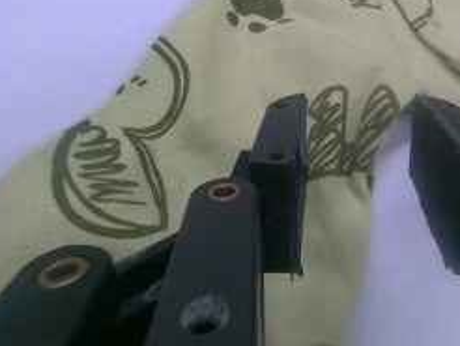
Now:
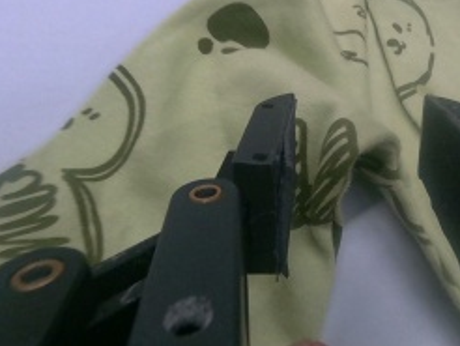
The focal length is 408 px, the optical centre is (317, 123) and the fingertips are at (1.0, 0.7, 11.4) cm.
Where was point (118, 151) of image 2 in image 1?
[167, 114]
